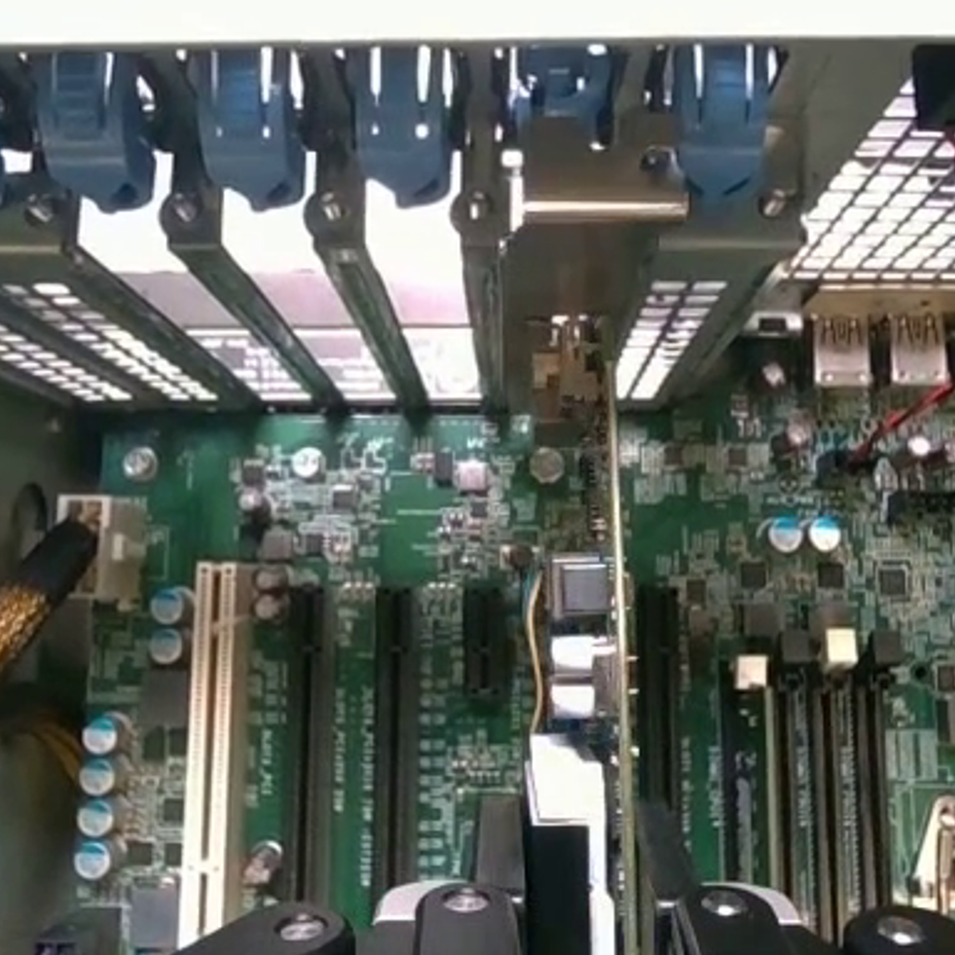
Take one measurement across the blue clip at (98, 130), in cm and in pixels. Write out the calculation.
Real size: about 1.4 cm
Edge pixels: (40, 138), (148, 124)
Size in the image = sqrt((148 - 40)^2 + (138 - 124)^2) = 109 px
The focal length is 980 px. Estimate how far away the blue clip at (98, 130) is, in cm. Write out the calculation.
Distance = focal length * real size / size in the image = 980 * 1.4 / 109 = 12.6 cm
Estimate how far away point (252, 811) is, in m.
0.228
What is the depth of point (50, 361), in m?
0.196
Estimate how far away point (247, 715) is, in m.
0.230
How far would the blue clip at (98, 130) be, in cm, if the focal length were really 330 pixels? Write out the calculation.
Distance = focal length * real size / size in the image = 330 * 1.4 / 109 = 4.2 cm
